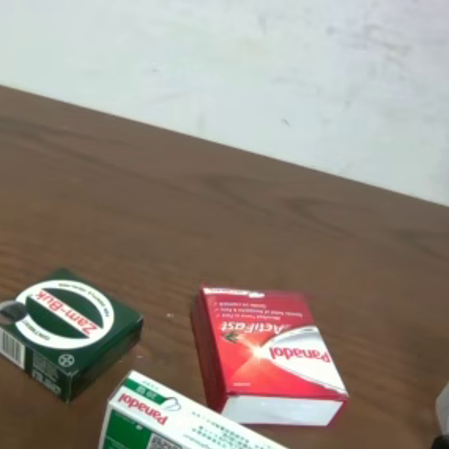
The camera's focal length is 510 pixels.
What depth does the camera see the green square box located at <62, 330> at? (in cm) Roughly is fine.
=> The green square box located at <62, 330> sits about 28 cm away.
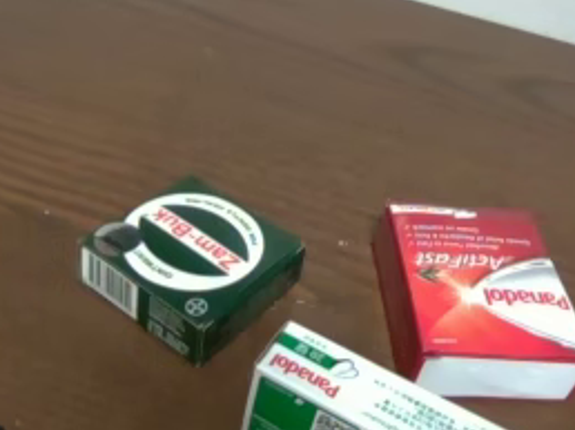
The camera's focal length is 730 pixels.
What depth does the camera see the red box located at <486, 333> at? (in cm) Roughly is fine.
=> The red box located at <486, 333> sits about 28 cm away.
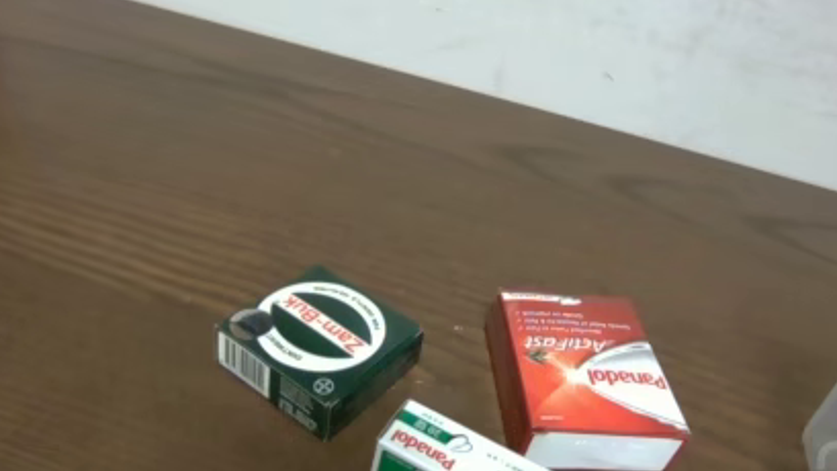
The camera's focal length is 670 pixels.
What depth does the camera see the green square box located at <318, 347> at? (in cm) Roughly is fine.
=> The green square box located at <318, 347> sits about 28 cm away.
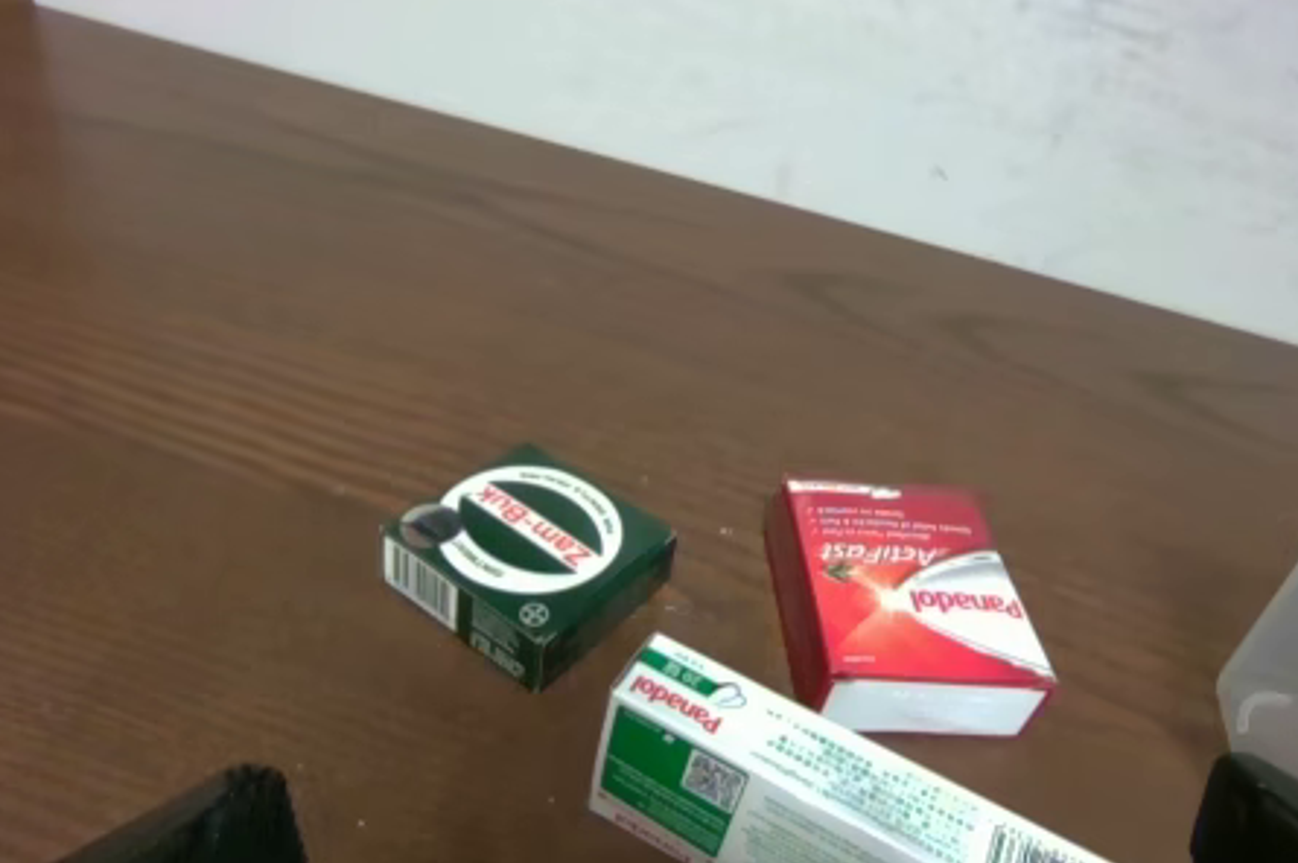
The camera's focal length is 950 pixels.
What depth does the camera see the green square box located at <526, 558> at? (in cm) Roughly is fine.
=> The green square box located at <526, 558> sits about 28 cm away.
